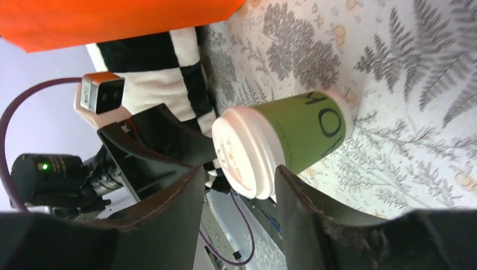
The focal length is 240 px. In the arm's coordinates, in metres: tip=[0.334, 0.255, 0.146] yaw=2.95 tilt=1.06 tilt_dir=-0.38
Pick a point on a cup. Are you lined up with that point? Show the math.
Cup: pixel (287, 131)
Where the gripper would land, going straight down: (386, 104)
Offset right in the picture ≈ -0.026 m
Offset up in the picture ≈ -0.013 m
Picture right, in the arm's axes = (cos(yaw), sin(yaw)) = (cos(2.95), sin(2.95)) = (-0.982, 0.190)
Picture up, in the arm's axes = (-sin(yaw), cos(yaw)) = (-0.190, -0.982)
Move = offset right × picture right + offset up × picture up = -0.026 × (-0.982, 0.190) + (-0.013) × (-0.190, -0.982) = (0.028, 0.008) m
Target = tip + move = (0.334, 0.255) + (0.028, 0.008) = (0.362, 0.263) m
Length of the move = √(0.028² + 0.008²) = 0.029 m
Lined up (within 0.02 m)? 0.029 ≥ 0.02, so no
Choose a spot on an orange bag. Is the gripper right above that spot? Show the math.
Orange bag: pixel (44, 25)
Where the gripper would land, going straight down: (386, 104)
Offset right in the picture ≈ -0.214 m
Offset up in the picture ≈ 0.046 m
Picture right, in the arm's axes = (cos(yaw), sin(yaw)) = (cos(2.95), sin(2.95)) = (-0.982, 0.190)
Picture up, in the arm's axes = (-sin(yaw), cos(yaw)) = (-0.190, -0.982)
Move = offset right × picture right + offset up × picture up = -0.214 × (-0.982, 0.190) + 0.046 × (-0.190, -0.982) = (0.201, -0.086) m
Target = tip + move = (0.334, 0.255) + (0.201, -0.086) = (0.535, 0.169) m
Length of the move = √(0.201² + (-0.086)²) = 0.219 m
Lined up (within 0.02 m)? 0.219 ≥ 0.02, so no
